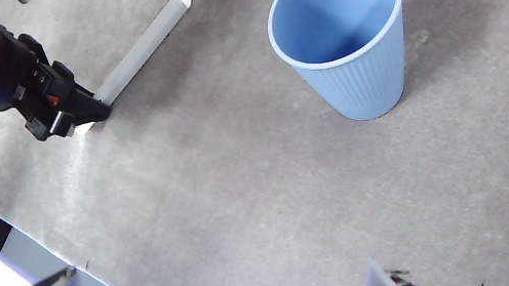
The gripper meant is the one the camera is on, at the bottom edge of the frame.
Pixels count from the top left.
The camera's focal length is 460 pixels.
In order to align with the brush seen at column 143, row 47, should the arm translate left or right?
left
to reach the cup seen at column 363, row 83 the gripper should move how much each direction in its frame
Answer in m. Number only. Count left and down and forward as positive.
-0.087, -0.029, 0.183
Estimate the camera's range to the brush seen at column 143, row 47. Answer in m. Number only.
0.506
